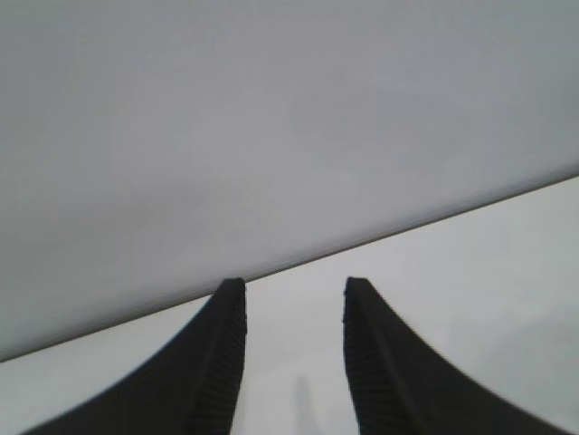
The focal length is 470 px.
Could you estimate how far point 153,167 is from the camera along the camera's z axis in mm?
203

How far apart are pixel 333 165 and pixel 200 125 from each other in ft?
0.258

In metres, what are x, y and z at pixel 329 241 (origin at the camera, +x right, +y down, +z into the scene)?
(0.023, 0.024, 0.307)

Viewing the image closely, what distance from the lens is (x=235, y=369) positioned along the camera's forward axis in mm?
106

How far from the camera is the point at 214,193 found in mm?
229

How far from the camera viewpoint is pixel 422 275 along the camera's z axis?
0.301 meters

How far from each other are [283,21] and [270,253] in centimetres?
15.9

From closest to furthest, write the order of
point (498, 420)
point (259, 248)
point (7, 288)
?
point (498, 420)
point (7, 288)
point (259, 248)

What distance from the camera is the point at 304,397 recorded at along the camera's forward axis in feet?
0.850

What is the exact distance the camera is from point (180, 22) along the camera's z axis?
0.156 metres

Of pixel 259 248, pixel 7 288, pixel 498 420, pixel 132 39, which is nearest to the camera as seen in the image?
pixel 498 420

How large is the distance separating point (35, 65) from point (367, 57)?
0.122 metres

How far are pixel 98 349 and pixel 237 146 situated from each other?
16.0cm

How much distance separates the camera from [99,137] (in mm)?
181

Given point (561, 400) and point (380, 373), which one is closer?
point (380, 373)

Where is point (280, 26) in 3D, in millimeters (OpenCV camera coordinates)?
(-6, -64, 169)

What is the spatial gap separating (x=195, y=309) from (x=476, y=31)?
21.7 cm

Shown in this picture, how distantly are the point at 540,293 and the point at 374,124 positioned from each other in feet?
0.523

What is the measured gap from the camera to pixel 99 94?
167 millimetres

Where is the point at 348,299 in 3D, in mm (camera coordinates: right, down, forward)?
(13, 22, 110)

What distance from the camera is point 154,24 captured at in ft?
0.503

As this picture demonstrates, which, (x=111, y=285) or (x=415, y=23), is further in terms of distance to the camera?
(x=111, y=285)

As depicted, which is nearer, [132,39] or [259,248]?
[132,39]
